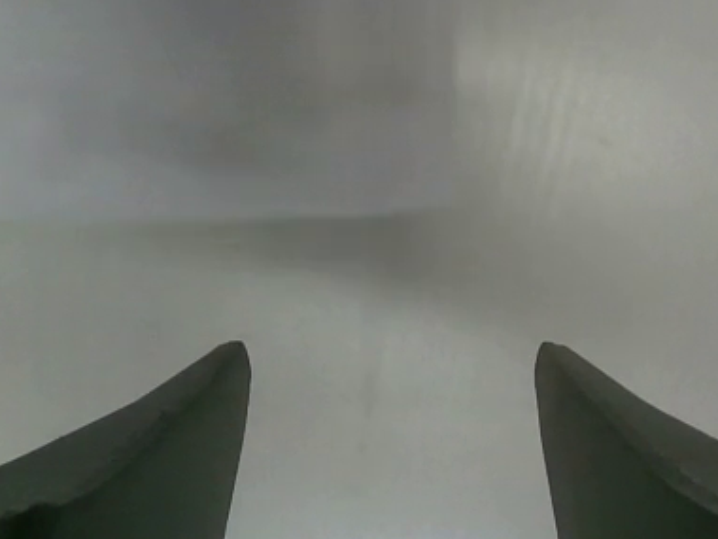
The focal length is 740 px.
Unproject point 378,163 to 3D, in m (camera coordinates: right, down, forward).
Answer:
(0.006, -0.030, 0.213)

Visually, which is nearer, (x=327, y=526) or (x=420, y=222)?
(x=420, y=222)

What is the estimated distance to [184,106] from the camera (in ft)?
0.693

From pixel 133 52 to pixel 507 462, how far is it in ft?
0.549

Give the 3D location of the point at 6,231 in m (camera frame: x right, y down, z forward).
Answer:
(-0.104, -0.011, 0.222)

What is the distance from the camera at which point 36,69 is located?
210 millimetres

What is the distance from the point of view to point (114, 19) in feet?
0.677

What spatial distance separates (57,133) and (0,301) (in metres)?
0.055

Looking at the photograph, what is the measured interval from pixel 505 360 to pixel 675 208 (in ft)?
0.223

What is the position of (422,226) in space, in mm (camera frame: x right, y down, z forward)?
(19, -13, 217)

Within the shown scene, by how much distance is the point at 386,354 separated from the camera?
227 millimetres

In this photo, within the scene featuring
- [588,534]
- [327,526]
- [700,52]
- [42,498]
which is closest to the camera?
[42,498]

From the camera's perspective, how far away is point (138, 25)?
206 millimetres

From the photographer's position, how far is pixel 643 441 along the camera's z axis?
92 mm

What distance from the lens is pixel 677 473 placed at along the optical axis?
8.2cm

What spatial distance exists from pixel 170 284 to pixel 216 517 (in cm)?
11.0

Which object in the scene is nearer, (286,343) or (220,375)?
(220,375)

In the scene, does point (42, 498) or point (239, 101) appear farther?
point (239, 101)

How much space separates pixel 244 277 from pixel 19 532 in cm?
16.1

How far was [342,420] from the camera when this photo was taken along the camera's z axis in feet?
0.765

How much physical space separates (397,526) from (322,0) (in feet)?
0.540

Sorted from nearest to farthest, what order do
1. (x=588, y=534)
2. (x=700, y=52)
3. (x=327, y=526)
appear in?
(x=588, y=534)
(x=700, y=52)
(x=327, y=526)

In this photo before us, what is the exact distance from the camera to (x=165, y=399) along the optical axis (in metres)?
0.112
